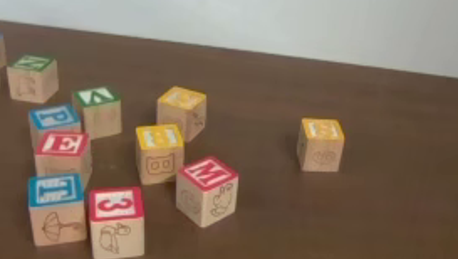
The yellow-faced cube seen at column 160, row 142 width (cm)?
3.1 cm
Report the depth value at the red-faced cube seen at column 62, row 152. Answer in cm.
36.4 cm
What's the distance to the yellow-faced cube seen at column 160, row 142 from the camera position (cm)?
38.9 cm
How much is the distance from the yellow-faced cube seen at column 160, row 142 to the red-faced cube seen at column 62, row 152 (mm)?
65 mm
